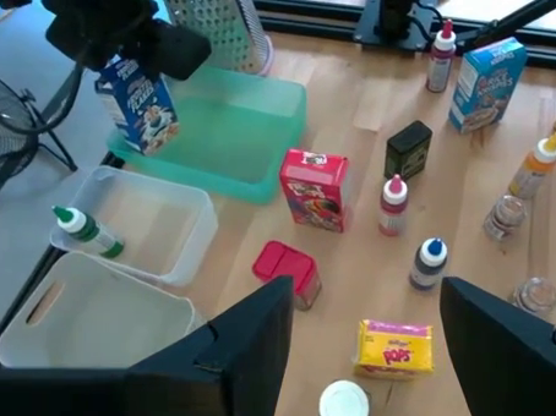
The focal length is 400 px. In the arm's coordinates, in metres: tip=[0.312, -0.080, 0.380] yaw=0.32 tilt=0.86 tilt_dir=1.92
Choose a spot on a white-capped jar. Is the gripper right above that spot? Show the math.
White-capped jar: pixel (344, 404)
Spot straight below the gripper: (352, 398)
Error right in the picture ≈ -0.007 m
Error up in the picture ≈ -0.005 m
Picture right, in the arm's axes = (cos(yaw), sin(yaw)) = (cos(0.32), sin(0.32)) = (0.949, 0.315)
Picture up, in the arm's axes = (-sin(yaw), cos(yaw)) = (-0.315, 0.949)
Move = error right * picture right + error up * picture up = -0.007 * (0.949, 0.315) + (-0.005) * (-0.315, 0.949) = (-0.005, -0.007) m
New position = tip + move = (0.312, -0.080) + (-0.005, -0.007) = (0.307, -0.087) m
Length of the move = sqrt((-0.005)^2 + (-0.007)^2) = 0.009 m
Lined up (within 0.02 m)? 0.009 < 0.02, so yes
